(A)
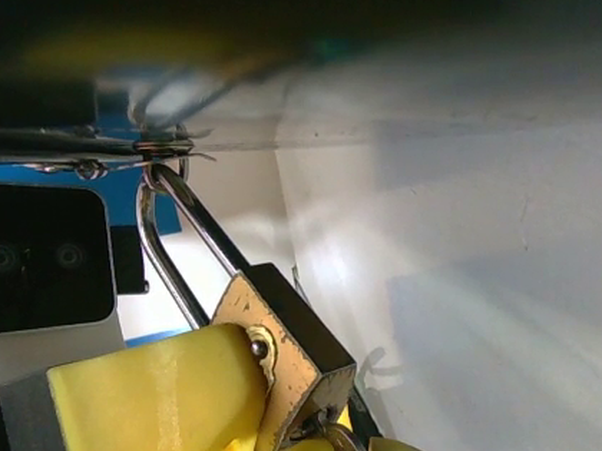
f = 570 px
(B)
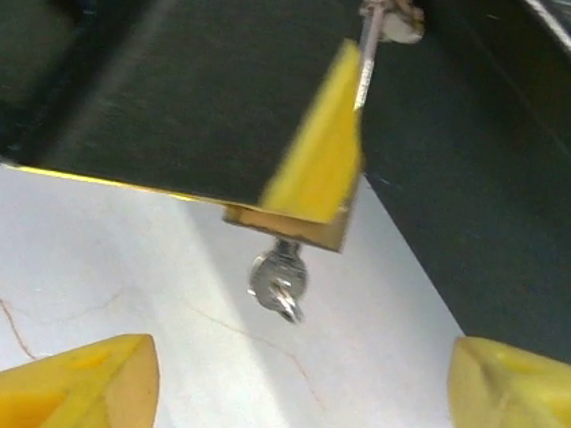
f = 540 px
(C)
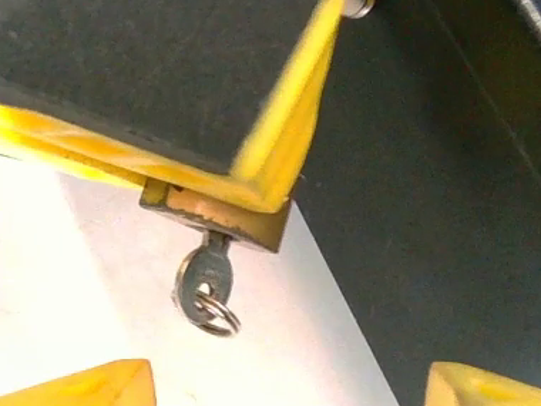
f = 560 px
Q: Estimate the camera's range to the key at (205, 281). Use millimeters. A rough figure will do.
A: ~103 mm
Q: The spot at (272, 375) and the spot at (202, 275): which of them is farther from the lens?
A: the spot at (272, 375)
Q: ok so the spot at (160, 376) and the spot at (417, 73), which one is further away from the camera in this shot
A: the spot at (160, 376)
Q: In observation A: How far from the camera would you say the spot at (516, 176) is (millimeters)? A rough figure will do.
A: ~136 mm
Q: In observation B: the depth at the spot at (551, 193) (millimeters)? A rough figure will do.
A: ~135 mm
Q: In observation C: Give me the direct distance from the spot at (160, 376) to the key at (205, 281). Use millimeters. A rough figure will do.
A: ~64 mm
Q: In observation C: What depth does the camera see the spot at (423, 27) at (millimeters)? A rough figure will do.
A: ~122 mm
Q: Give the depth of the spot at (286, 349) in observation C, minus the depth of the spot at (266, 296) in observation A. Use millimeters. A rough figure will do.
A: 76 mm
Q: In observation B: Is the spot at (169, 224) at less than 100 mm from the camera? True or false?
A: false
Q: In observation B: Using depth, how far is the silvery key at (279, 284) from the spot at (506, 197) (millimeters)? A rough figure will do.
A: ~70 mm
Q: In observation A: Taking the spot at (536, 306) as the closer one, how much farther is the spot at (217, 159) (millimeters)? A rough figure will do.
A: ~560 mm
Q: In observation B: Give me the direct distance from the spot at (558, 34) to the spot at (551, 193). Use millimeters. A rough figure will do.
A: ~40 mm
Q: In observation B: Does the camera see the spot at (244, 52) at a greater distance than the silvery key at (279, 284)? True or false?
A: false
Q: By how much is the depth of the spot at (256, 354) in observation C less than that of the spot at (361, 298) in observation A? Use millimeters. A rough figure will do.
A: 191 mm
